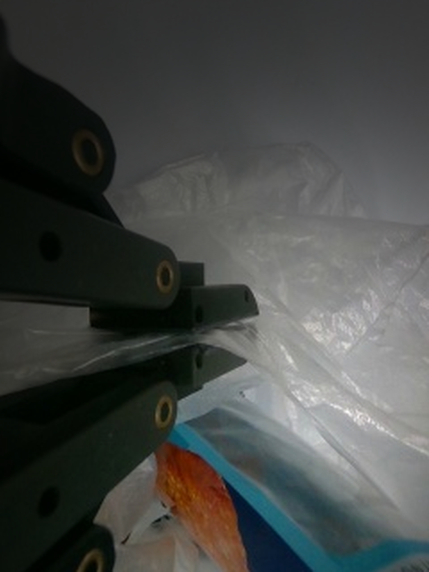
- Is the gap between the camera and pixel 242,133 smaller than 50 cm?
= Yep.
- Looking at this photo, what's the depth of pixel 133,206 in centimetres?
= 18.5
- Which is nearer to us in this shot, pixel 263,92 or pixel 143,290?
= pixel 143,290
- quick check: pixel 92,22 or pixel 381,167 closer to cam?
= pixel 92,22
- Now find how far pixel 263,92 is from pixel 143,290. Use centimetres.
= 19.2
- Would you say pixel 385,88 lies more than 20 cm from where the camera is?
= Yep.
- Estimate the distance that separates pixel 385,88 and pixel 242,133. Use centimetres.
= 13.4
